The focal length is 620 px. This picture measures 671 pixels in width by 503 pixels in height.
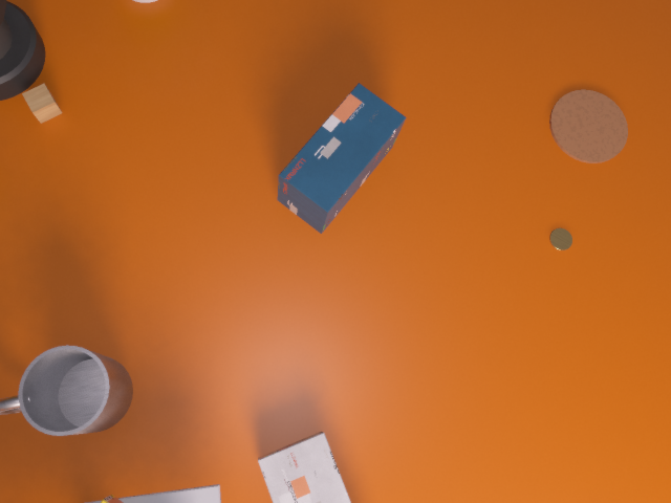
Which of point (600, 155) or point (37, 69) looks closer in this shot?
point (37, 69)

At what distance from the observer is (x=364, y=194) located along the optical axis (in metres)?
0.636

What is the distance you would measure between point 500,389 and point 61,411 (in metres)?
0.410

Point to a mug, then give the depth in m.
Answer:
(70,392), 0.552 m

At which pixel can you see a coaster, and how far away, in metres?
(588, 126), 0.680 metres

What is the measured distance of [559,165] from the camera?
0.668 m

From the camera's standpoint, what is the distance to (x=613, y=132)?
0.681 metres

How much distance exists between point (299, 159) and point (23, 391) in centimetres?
29.9

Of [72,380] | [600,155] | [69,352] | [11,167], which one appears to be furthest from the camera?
[600,155]

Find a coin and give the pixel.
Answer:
(561, 239)

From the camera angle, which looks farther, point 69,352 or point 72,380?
point 72,380

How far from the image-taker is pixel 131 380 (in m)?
0.563

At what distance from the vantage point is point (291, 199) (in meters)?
0.590

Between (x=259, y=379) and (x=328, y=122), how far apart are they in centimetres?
25.0

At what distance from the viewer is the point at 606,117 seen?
2.247 ft

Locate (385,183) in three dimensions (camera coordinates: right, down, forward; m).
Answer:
(0.051, -0.070, 0.641)

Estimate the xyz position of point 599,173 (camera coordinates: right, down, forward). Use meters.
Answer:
(0.282, -0.084, 0.671)

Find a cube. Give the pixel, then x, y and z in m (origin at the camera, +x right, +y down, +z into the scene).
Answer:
(42,103), at (-0.290, -0.147, 0.599)

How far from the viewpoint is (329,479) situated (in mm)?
531

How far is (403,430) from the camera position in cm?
58.0

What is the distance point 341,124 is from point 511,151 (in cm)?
20.4
